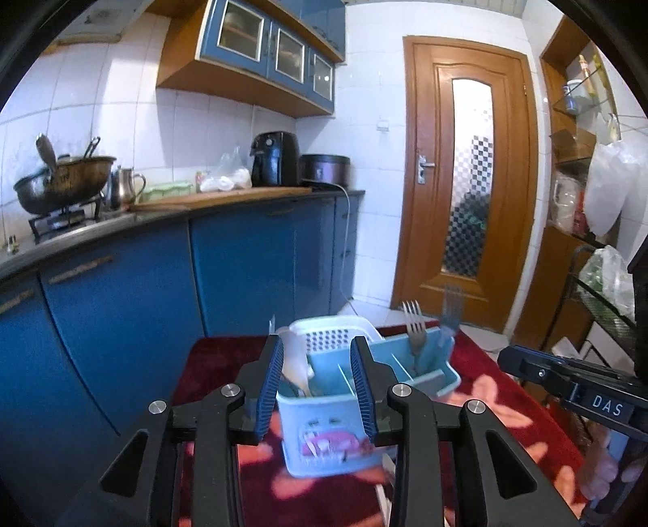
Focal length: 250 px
real distance the spot at pixel (401, 196) to the white perforated basket at (333, 330) (centimetres): 131.9
the white perforated basket at (333, 330) distance from viewpoint (centimetres): 38.2
distance from camera to the pale spoon at (294, 358) (centimetres): 21.4
est. distance the pale spoon at (294, 358) to the spot at pixel (528, 318) (centimetres): 154.6
closest between the spot at pixel (190, 119) and the light blue utensil caddy at (336, 417): light blue utensil caddy at (336, 417)
greater camera distance (the spot at pixel (295, 84), the spot at pixel (357, 189)): spot at pixel (357, 189)
the spot at pixel (528, 318) distance to camera (centimetres): 108.7
nearest pick (the spot at pixel (463, 97), the spot at pixel (174, 207)): spot at pixel (174, 207)
